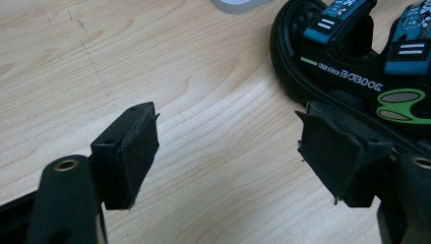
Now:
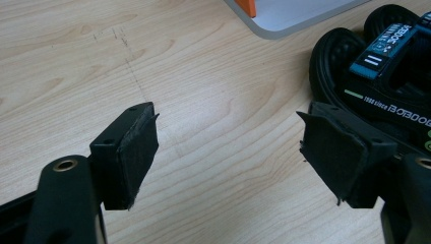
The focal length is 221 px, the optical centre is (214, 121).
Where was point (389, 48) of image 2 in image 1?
[344, 10]
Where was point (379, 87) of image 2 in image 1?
[332, 54]
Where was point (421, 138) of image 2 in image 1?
[372, 104]
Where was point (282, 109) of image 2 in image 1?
[242, 84]
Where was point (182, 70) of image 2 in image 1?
[140, 50]
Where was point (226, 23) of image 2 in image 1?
[188, 0]
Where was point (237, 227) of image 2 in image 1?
[189, 204]
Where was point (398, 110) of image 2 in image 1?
[349, 75]
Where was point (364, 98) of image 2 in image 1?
[318, 64]
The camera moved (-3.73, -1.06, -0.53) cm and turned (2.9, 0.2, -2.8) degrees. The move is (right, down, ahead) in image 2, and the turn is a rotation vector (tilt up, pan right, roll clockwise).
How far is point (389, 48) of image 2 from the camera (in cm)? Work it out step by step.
Match in image 1: (344, 10)
Lens distortion: small
Corrected for the turn = (344, 10) rotated by (-2.9, -0.2, 2.8) degrees = (345, 30)
Shift in x = 345 - 389 = -44 px
Pixels from centre = 345 - 214 = 131 px
Depth = (focal length * move right - pixels from centre * move ahead) / shift = (221 * (-3.73) - 131 * (-0.53)) / (-44) = (-824.33 - (-69.43)) / (-44) = -754.9 / (-44) = 17.2 cm
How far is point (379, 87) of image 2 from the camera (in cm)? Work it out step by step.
Match in image 1: (332, 54)
Lens distortion: small
Corrected for the turn = (332, 54) rotated by (-2.9, -0.2, 2.8) degrees = (332, 72)
Shift in x = 332 - 379 = -47 px
Pixels from centre = 332 - 214 = 118 px
Depth = (focal length * move right - pixels from centre * move ahead) / shift = (221 * (-3.73) - 118 * (-0.53)) / (-47) = (-824.33 - (-62.54)) / (-47) = -761.79 / (-47) = 16.2 cm
